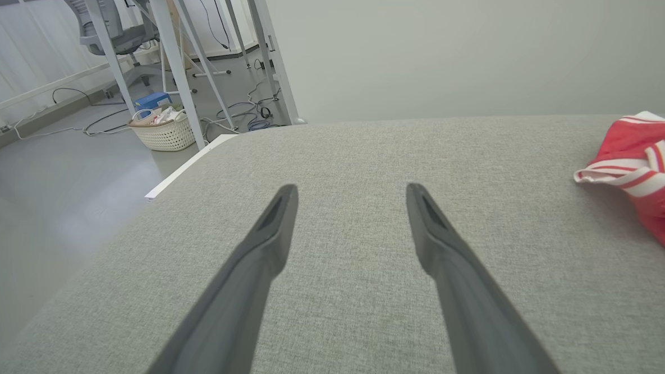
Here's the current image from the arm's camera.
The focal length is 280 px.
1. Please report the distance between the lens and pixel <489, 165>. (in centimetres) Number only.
26.0
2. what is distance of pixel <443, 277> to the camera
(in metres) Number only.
0.073
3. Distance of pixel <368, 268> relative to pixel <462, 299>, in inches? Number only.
5.6
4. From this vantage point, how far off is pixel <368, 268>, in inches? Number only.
7.9
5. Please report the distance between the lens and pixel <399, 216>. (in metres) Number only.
0.232
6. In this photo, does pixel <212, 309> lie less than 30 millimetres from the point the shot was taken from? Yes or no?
no
